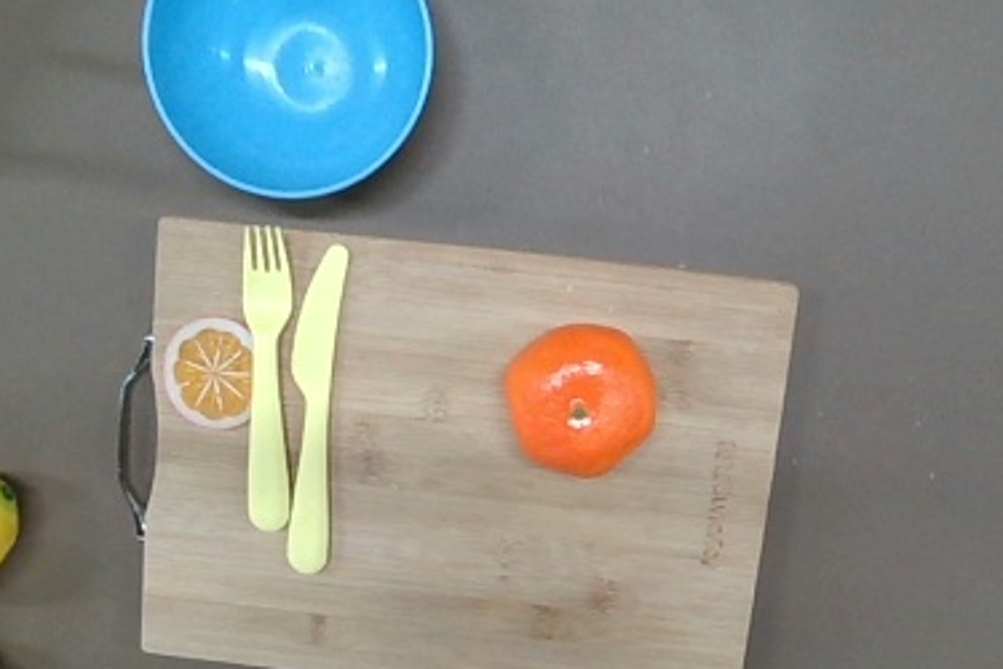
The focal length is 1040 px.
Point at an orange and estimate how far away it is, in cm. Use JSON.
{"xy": [581, 389], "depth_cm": 47.8}
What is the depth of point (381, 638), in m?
0.56
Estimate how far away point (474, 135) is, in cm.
52.9
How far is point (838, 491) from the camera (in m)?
0.55
